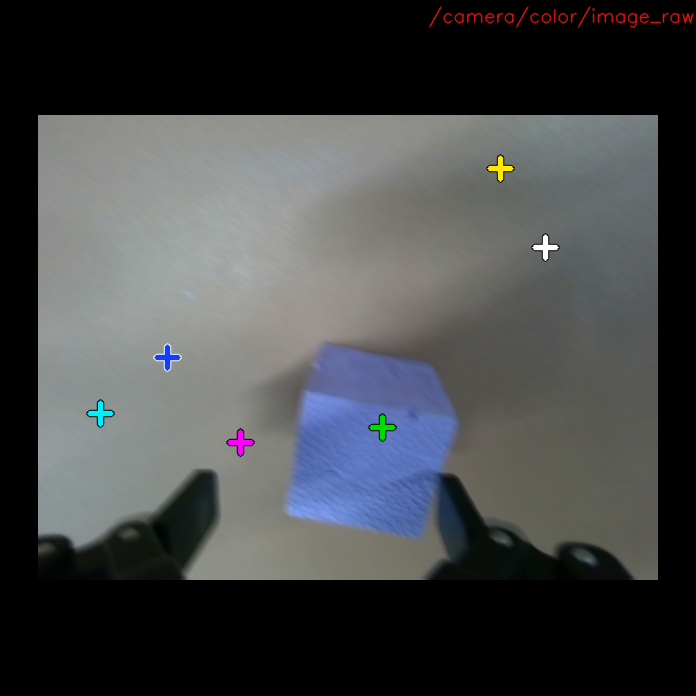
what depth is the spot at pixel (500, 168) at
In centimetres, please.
About 16.4 cm from the camera.
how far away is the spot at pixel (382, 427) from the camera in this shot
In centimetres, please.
About 13.8 cm from the camera.
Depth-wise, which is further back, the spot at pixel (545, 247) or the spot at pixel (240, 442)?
The more distant is the spot at pixel (240, 442).
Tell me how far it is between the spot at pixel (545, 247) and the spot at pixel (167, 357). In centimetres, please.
About 19.7 cm, straight-line.
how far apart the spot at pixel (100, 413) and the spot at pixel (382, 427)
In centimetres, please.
About 17.3 cm apart.
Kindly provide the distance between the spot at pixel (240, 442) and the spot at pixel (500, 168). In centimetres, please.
Close to 19.2 cm.
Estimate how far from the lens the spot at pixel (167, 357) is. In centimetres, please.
About 20.0 cm.
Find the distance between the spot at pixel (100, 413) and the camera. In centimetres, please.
That's 21.3 cm.
